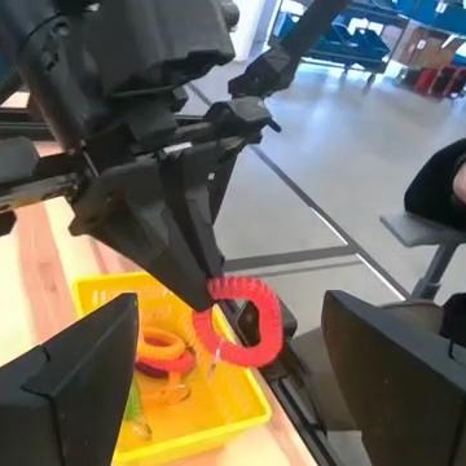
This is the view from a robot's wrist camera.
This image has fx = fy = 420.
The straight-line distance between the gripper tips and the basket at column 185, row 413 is 24.9 cm.
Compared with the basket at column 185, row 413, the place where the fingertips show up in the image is higher.
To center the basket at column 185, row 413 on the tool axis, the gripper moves 2.1 cm left and 18.6 cm down.
